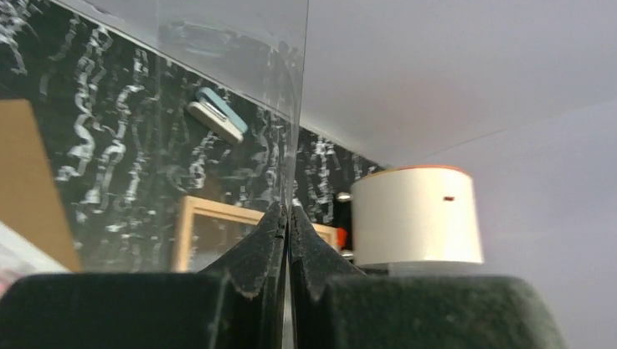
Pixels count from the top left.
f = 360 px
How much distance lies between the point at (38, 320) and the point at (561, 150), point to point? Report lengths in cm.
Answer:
90.3 cm
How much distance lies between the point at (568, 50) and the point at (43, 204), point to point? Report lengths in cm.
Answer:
80.0 cm
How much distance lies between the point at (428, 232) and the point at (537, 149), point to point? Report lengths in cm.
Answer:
35.5 cm
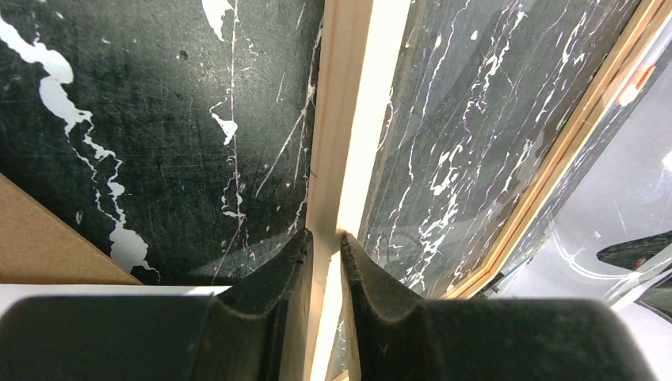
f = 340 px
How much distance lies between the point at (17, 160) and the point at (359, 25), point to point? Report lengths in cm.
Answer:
9.1 cm
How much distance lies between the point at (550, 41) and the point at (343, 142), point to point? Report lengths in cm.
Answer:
17.8 cm
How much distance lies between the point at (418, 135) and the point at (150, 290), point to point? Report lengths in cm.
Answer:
13.9 cm
